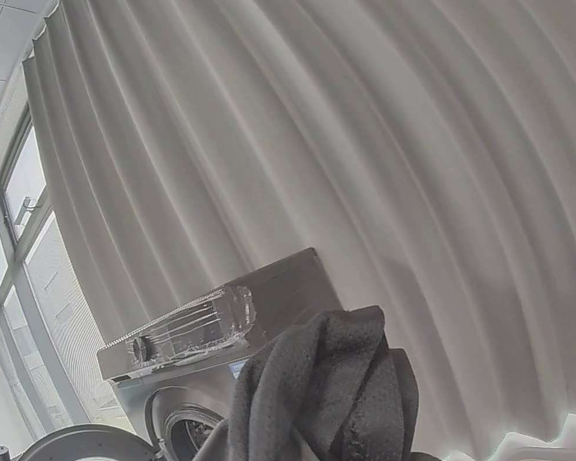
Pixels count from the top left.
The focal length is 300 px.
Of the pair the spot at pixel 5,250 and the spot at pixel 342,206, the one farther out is the spot at pixel 5,250.
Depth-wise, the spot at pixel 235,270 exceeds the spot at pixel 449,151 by 13.8 inches.
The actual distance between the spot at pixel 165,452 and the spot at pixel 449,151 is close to 41.9 inches.
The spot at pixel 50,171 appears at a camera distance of 53.5 inches.
